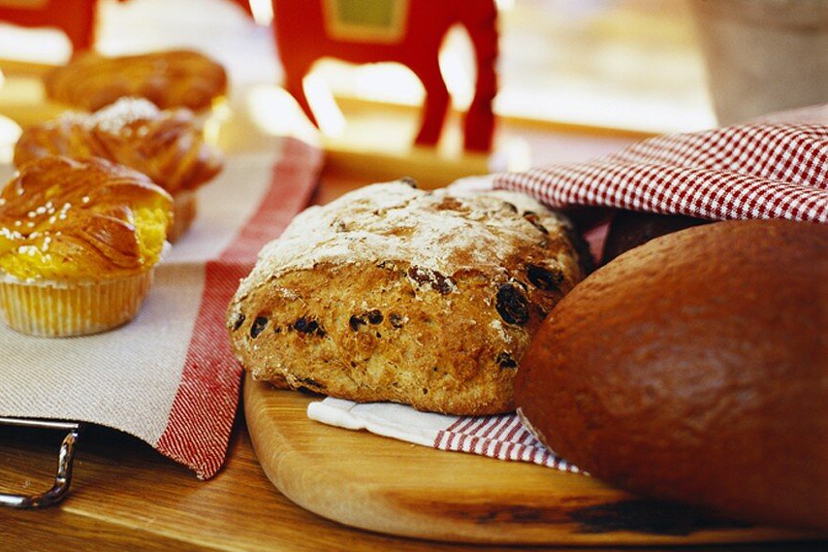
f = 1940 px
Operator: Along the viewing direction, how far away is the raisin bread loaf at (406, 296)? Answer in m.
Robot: 0.754 metres.
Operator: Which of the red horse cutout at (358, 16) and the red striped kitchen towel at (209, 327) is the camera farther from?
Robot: The red horse cutout.
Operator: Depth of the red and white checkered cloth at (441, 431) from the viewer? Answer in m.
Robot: 0.737 metres.
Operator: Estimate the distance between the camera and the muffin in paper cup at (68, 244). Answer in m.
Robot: 0.825 metres.
